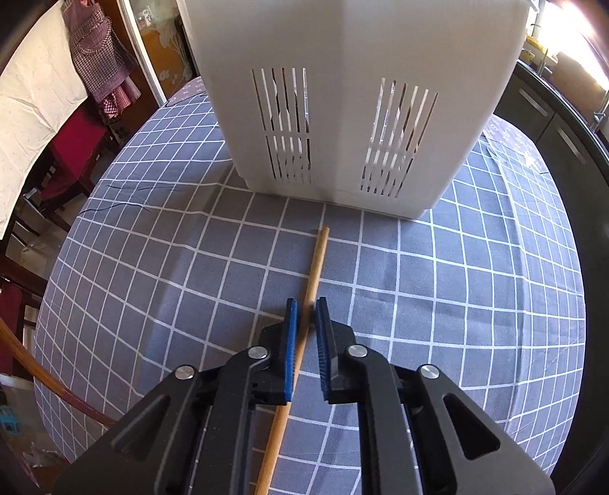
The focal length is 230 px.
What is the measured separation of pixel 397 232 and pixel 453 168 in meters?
0.061

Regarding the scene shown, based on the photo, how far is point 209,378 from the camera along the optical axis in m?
0.069

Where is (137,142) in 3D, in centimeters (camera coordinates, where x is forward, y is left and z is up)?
(22.0, 21.1, 13.9)

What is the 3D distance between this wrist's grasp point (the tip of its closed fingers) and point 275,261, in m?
0.038

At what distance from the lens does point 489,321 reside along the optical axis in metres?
0.117

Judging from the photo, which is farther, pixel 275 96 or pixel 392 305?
pixel 392 305

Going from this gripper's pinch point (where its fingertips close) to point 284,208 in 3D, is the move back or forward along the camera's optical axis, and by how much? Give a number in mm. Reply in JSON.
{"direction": "forward", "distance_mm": 30}

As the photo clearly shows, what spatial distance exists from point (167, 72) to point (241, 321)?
1381 millimetres

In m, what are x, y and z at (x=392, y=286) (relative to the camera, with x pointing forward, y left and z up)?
(0.132, -0.054, -0.021)

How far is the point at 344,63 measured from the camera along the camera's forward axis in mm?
66

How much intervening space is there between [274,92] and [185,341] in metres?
0.143

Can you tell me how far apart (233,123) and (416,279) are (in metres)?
0.139

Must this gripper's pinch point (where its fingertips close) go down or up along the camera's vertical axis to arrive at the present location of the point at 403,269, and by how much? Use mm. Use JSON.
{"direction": "up", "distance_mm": 25}

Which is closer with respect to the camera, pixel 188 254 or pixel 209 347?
pixel 209 347

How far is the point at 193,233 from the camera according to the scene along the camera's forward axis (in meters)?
0.155

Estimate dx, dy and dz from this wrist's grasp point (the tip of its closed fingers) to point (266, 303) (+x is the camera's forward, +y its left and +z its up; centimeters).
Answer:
(0.3, 2.2, 0.6)

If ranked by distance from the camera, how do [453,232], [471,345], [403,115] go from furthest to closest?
[453,232]
[471,345]
[403,115]

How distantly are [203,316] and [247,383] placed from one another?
8.0 cm

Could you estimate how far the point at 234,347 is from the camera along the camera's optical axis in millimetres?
122

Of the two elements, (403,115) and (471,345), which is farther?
(471,345)

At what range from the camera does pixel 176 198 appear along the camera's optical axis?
0.560ft

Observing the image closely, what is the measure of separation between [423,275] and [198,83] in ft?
1.320

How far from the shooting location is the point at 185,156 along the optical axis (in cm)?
19.3

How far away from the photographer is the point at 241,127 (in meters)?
0.109

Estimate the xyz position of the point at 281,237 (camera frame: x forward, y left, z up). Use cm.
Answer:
(15.0, 1.4, 0.9)

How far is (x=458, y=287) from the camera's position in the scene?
0.421 feet

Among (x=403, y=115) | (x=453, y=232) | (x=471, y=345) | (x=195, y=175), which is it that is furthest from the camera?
(x=195, y=175)
